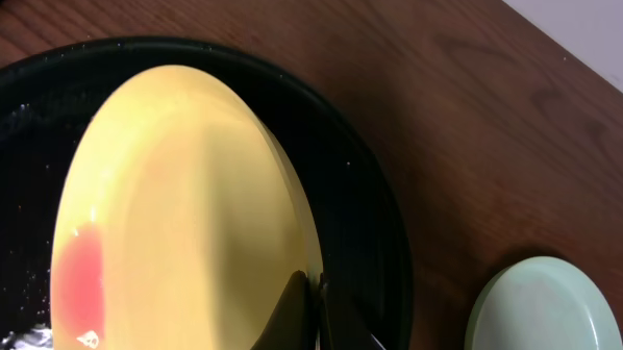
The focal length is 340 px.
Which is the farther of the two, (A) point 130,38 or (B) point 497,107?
(B) point 497,107

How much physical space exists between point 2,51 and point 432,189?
1.190 ft

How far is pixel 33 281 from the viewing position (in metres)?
0.211

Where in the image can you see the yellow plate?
[183, 217]

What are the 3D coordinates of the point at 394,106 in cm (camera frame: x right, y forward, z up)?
(8.1, 33.2, 6.7)

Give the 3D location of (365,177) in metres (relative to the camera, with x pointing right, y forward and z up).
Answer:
(0.046, 0.295, -0.002)

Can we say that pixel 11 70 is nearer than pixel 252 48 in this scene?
Yes

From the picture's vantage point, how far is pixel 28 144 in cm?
22.4

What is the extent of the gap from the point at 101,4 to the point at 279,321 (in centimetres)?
29.7

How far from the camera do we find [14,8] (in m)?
0.238

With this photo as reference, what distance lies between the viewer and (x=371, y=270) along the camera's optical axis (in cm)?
28.7

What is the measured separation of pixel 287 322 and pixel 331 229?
0.219 m

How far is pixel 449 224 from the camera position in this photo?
0.329 meters

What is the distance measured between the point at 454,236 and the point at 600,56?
31.2 centimetres

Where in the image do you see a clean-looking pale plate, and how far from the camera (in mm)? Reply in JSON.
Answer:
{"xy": [543, 316], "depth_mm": 340}

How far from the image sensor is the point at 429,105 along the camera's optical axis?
1.138 feet

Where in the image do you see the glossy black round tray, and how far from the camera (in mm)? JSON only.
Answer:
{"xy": [384, 196], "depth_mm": 298}

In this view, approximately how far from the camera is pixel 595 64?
43.0cm

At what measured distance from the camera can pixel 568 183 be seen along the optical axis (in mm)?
392

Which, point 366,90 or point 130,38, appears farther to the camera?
point 366,90
